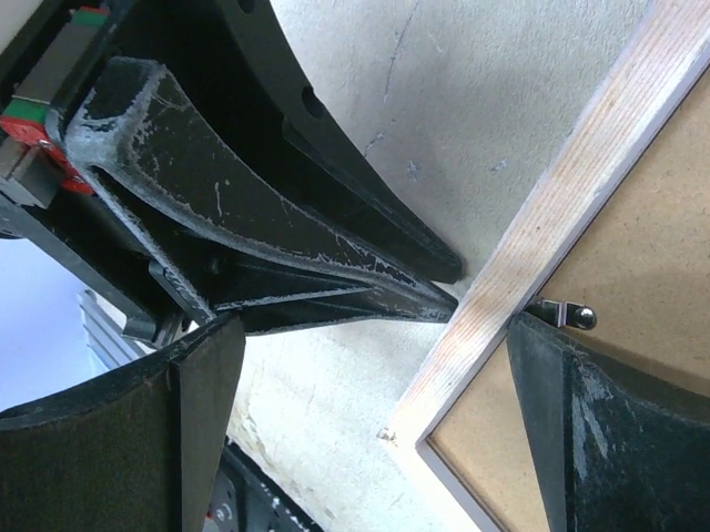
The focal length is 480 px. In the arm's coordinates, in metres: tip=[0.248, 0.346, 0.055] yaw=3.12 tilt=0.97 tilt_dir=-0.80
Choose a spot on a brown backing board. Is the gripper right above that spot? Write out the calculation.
Brown backing board: pixel (702, 265)
Spot straight below the gripper: (402, 313)
Gap right in the image ≈ 0.075 m
Gap up in the image ≈ 0.027 m
Image right, in the arm's axes = (cos(yaw), sin(yaw)) = (cos(3.12), sin(3.12)) = (-1.000, 0.022)
Image up, in the arm's axes = (-sin(yaw), cos(yaw)) = (-0.022, -1.000)
Move = gap right · image right + gap up · image up = 0.075 · (-1.000, 0.022) + 0.027 · (-0.022, -1.000) = (-0.076, -0.025) m
Target = tip + move = (0.248, 0.346) + (-0.076, -0.025) = (0.172, 0.321) m
Length of the move = √((-0.076)² + (-0.025)²) = 0.080 m
Lined up (within 0.02 m)? 0.080 ≥ 0.02, so no
